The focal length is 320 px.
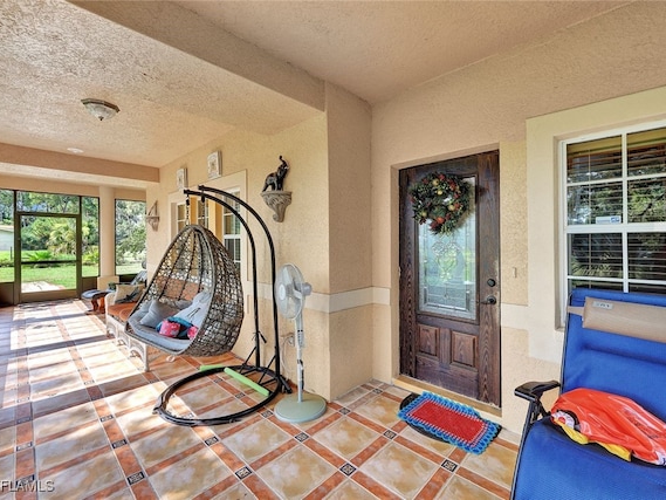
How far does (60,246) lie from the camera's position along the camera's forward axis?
7634 millimetres

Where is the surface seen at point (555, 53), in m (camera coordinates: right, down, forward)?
(1.50, -1.32, 2.05)

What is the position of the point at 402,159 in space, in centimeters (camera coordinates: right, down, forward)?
(65, -84, 293)

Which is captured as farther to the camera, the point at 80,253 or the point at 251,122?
the point at 80,253

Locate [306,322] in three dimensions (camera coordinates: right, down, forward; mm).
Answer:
(-253, 705, 3079)

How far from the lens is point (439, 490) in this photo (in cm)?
178

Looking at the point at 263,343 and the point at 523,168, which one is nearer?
the point at 523,168

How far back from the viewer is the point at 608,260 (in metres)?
1.98

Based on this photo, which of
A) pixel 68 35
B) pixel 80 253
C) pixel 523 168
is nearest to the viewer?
pixel 68 35

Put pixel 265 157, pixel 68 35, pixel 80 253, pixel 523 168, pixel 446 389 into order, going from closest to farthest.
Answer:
1. pixel 68 35
2. pixel 523 168
3. pixel 446 389
4. pixel 265 157
5. pixel 80 253

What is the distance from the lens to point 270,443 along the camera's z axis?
7.39ft

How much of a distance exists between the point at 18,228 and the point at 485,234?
9.22m

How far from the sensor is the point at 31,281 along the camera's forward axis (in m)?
7.36

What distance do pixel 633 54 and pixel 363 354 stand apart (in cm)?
298

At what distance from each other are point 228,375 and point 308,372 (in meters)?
0.93

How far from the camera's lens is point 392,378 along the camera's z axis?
3093 millimetres

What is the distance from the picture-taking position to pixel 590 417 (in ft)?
4.67

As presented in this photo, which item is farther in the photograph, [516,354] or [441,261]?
[441,261]

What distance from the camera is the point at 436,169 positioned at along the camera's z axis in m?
2.86

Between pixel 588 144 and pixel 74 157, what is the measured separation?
6.57 metres

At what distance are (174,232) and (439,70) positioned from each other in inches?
194

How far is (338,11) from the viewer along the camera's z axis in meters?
1.89

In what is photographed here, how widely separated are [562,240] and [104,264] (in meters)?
9.14
